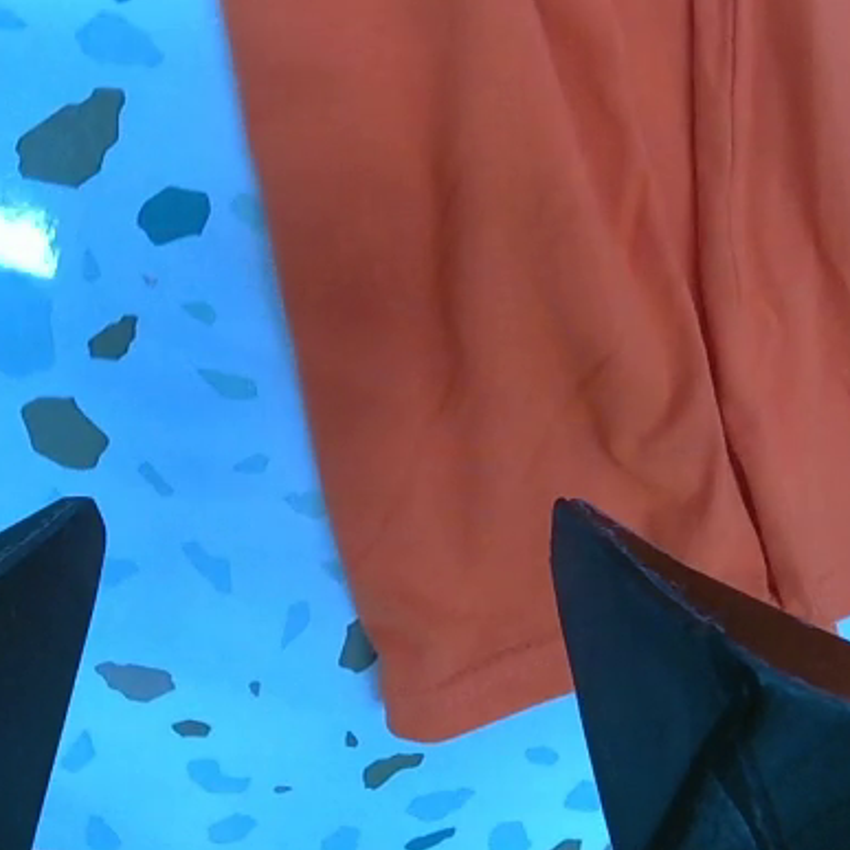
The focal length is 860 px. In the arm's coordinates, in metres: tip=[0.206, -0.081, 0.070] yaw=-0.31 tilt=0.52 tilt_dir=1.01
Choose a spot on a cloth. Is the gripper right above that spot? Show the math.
Cloth: pixel (655, 150)
Spot straight below the gripper: (295, 394)
Error right in the picture: about 0.086 m
Error up in the picture: about 0.056 m
Picture right, in the arm's axes = (cos(yaw), sin(yaw)) = (cos(-0.31), sin(-0.31)) = (0.952, -0.305)
Picture up, in the arm's axes = (-sin(yaw), cos(yaw)) = (0.305, 0.952)
Move = error right * picture right + error up * picture up = 0.086 * (0.952, -0.305) + 0.056 * (0.305, 0.952) = (0.099, 0.027) m
Target = tip + move = (0.206, -0.081) + (0.099, 0.027) = (0.305, -0.054) m
Distance to move = sqrt(0.099^2 + 0.027^2) = 0.103 m
Lined up (within 0.02 m)? 0.103 >= 0.02, so no
